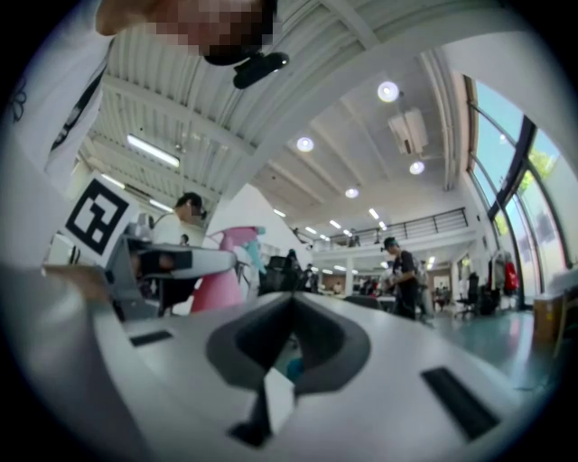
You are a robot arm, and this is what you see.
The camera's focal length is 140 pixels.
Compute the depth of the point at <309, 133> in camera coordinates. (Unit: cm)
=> 462.2 cm
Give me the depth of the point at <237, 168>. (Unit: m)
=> 2.256 m
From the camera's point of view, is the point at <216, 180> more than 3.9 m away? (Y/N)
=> N
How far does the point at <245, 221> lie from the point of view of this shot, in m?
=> 3.738 m
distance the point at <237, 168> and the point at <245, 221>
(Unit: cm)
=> 179.1 cm
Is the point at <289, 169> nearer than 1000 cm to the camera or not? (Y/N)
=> Y
